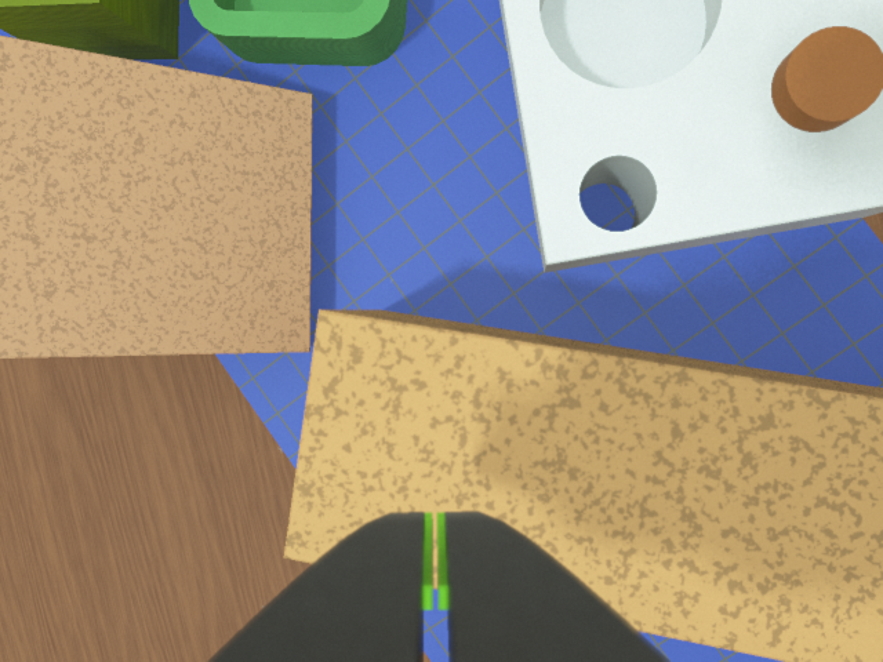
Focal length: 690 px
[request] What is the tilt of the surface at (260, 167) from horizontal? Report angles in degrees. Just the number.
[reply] 39
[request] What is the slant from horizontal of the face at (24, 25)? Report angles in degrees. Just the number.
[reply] 90
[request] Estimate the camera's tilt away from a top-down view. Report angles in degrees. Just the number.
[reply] 8
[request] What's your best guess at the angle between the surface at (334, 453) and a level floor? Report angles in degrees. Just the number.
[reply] 0
